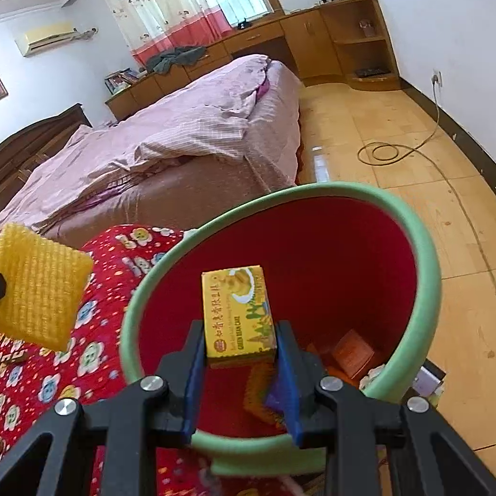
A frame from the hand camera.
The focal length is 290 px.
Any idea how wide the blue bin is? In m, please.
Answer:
not found
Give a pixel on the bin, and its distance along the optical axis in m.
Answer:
[423, 267], 0.141 m
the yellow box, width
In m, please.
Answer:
0.026 m
